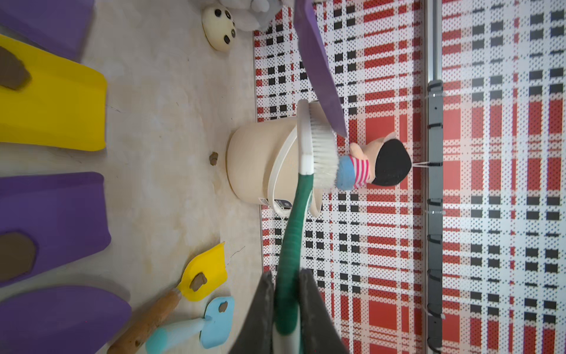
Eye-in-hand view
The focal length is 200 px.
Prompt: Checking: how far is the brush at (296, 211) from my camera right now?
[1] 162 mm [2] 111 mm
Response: [2] 111 mm

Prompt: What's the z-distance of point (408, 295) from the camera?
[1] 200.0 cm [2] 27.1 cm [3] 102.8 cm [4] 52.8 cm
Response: [4] 52.8 cm

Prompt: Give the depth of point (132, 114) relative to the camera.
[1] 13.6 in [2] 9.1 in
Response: [2] 9.1 in

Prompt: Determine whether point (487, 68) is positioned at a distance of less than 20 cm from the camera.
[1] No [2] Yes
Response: [1] No

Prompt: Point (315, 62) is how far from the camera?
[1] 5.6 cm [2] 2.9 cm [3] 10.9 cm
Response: [3] 10.9 cm

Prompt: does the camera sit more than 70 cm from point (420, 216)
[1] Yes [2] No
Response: [2] No

